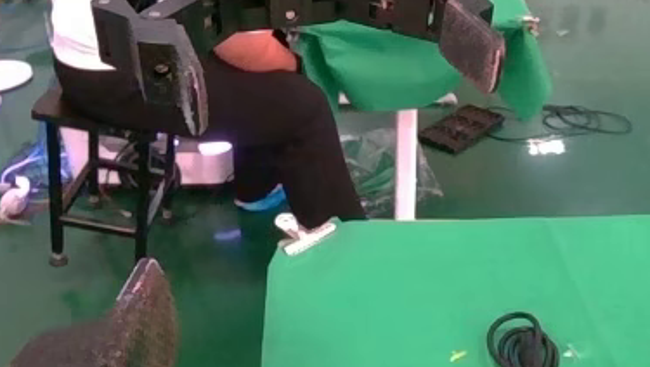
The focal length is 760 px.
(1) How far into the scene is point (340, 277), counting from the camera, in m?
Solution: roughly 0.980 m
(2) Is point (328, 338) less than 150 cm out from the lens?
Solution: yes
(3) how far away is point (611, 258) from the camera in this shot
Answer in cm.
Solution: roughly 99.6 cm
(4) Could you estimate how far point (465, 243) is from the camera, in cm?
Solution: roughly 104.0 cm
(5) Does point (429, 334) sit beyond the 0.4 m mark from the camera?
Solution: yes
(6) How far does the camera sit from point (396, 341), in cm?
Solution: roughly 86.9 cm
